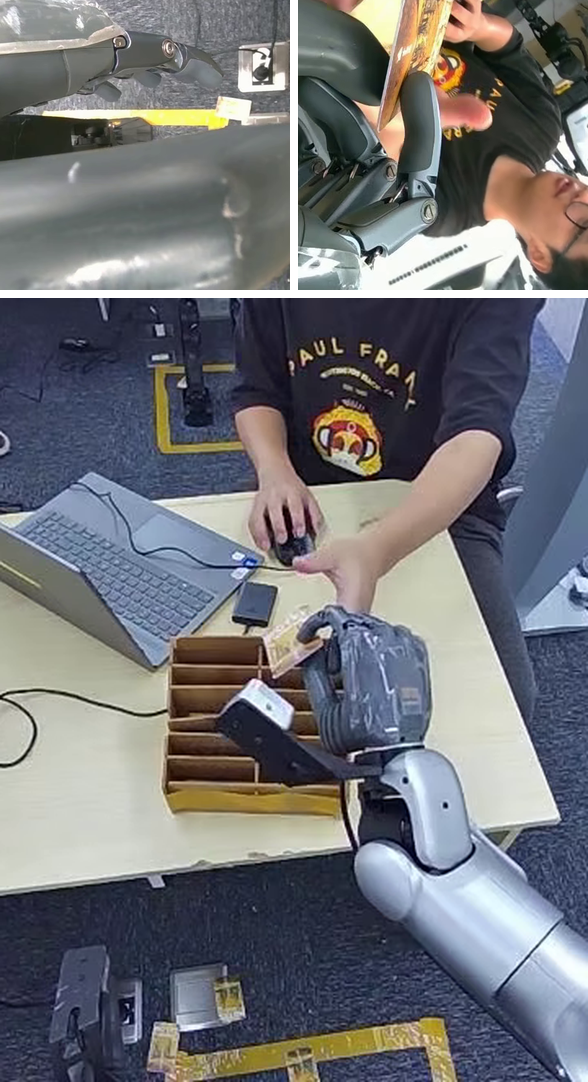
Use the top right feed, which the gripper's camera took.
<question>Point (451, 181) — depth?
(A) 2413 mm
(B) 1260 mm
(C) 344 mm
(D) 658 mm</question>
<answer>(D) 658 mm</answer>
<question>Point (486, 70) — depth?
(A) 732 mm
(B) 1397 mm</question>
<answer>(A) 732 mm</answer>
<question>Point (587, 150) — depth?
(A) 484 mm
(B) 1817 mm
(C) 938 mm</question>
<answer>(B) 1817 mm</answer>
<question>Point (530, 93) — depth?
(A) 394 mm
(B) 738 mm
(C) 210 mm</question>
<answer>(B) 738 mm</answer>
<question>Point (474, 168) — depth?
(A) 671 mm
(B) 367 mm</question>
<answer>(A) 671 mm</answer>
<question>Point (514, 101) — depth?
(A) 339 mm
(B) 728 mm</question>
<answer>(B) 728 mm</answer>
